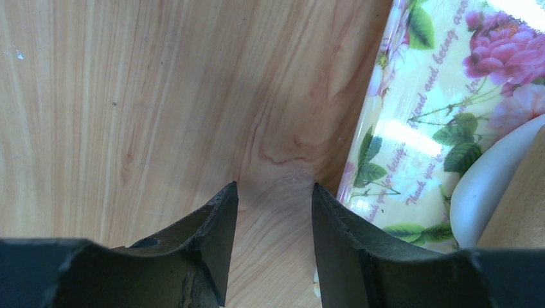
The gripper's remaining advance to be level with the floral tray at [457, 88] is 1.4 cm.
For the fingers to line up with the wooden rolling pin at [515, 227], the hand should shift 9.9 cm right.
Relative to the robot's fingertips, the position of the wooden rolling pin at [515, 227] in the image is lower.
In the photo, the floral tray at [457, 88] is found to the right of the gripper.
